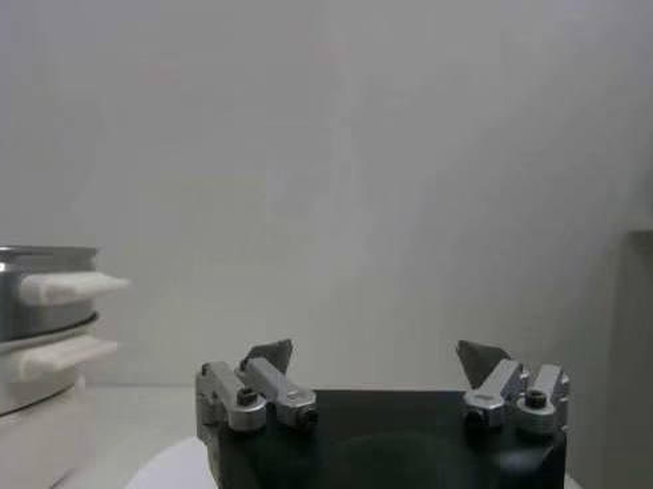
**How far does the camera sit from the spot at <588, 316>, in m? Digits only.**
0.757

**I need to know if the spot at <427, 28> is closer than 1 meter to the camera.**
yes

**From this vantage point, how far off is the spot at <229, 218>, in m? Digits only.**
0.723

